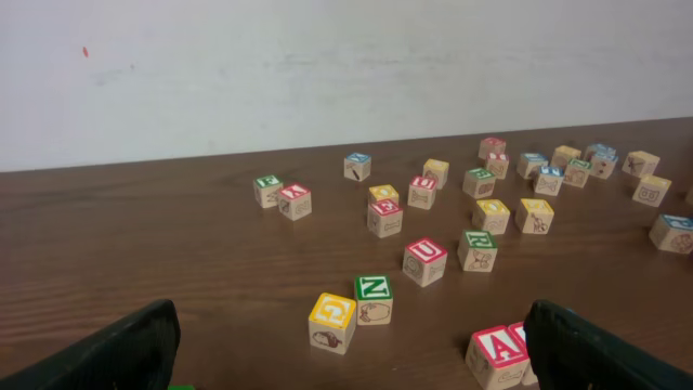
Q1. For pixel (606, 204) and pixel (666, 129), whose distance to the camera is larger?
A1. pixel (666, 129)

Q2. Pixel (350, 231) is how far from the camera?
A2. Around 0.413 m.

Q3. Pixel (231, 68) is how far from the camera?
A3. It's about 0.537 m away.

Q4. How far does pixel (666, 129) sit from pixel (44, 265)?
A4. Around 1.068 m, point to point.

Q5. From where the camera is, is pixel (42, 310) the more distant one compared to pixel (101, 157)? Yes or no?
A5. No.

